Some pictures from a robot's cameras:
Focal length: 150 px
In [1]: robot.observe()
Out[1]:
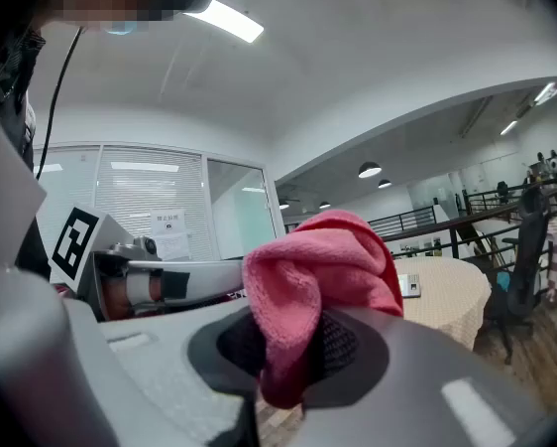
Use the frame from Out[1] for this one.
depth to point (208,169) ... 1.81 meters.
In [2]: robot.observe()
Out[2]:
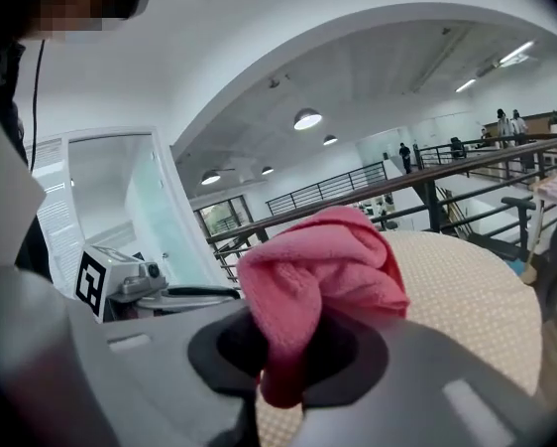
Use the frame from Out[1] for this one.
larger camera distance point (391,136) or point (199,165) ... Point (391,136).
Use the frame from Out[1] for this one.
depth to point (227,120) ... 2.09 meters.
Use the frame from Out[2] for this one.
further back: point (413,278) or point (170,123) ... Point (170,123).
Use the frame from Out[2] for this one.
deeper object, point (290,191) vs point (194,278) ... Point (290,191).
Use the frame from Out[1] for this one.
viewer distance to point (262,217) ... 2.34 meters.
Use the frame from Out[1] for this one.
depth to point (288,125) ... 2.34 meters.
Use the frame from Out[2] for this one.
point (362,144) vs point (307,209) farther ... Point (362,144).
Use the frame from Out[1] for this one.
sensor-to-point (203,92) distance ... 1.87 meters.
